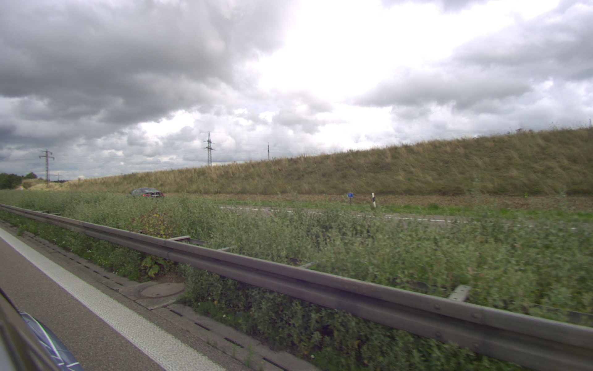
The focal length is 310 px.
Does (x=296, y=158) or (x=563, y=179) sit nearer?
(x=563, y=179)

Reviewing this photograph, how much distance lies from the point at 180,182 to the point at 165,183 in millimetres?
5255

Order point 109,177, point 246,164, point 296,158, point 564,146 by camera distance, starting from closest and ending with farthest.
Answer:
point 564,146, point 296,158, point 246,164, point 109,177

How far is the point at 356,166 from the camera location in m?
28.3

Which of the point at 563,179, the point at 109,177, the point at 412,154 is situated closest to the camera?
the point at 563,179

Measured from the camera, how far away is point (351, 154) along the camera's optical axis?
102 ft

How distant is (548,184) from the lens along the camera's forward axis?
1728cm

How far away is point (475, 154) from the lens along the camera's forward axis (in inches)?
886

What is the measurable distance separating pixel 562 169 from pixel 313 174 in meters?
18.7

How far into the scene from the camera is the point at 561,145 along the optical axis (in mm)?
19557

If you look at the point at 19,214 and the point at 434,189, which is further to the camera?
the point at 434,189

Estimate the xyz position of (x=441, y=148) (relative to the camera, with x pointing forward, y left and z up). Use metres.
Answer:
(25.21, -12.20, 2.83)

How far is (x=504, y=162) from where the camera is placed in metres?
20.3

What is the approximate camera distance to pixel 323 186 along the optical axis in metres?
27.9

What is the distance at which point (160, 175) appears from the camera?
58547 millimetres

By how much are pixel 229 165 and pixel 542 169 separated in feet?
120

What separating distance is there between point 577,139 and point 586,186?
16.2ft

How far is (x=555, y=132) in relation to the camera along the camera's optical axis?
824 inches

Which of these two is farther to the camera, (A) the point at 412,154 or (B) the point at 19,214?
(A) the point at 412,154

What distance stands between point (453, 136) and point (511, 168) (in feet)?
20.2

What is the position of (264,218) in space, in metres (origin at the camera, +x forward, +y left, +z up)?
(6.18, 0.55, -0.66)

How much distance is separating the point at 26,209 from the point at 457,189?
23554mm

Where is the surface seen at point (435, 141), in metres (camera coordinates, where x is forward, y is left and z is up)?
(26.21, -12.22, 3.53)
